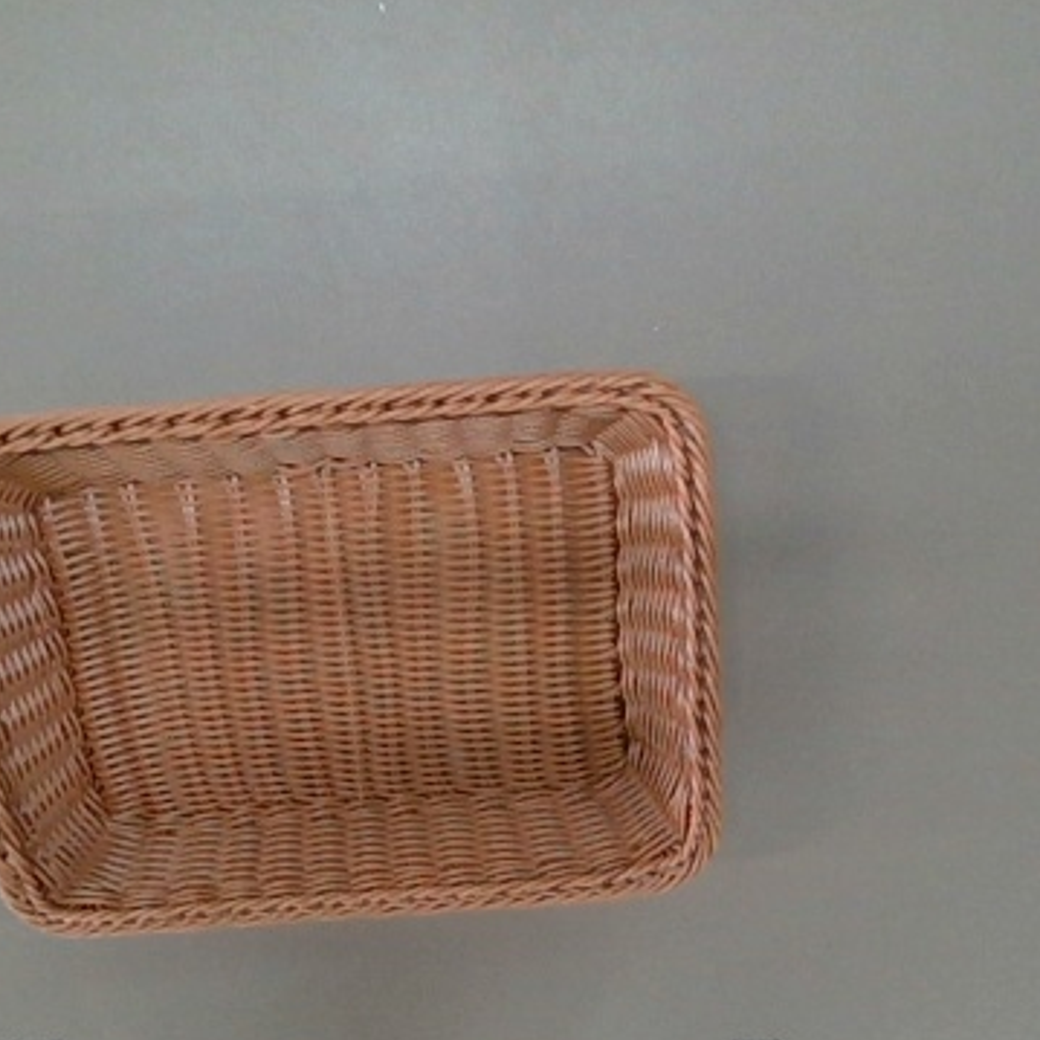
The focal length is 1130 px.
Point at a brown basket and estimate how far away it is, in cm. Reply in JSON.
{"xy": [294, 659], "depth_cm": 55.5}
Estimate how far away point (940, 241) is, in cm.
50.5
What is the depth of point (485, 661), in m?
0.555
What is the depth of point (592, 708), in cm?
56.3
